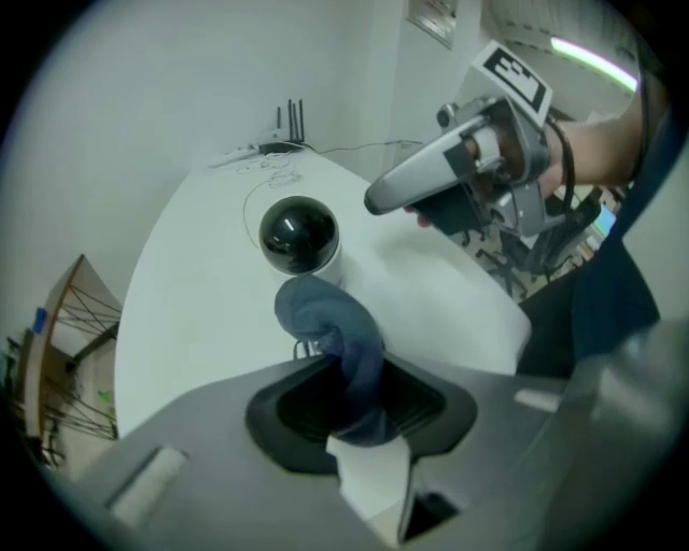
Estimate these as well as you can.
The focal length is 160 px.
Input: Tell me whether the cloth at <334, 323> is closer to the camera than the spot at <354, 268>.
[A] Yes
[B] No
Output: A
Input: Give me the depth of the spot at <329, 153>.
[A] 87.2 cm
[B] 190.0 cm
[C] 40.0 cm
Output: A
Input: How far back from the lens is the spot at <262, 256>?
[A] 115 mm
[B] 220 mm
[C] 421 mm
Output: B
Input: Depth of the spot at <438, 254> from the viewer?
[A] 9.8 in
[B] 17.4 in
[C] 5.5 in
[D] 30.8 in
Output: A
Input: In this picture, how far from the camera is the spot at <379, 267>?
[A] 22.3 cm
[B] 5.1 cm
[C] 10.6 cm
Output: A
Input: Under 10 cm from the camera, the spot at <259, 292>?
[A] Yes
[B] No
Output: B
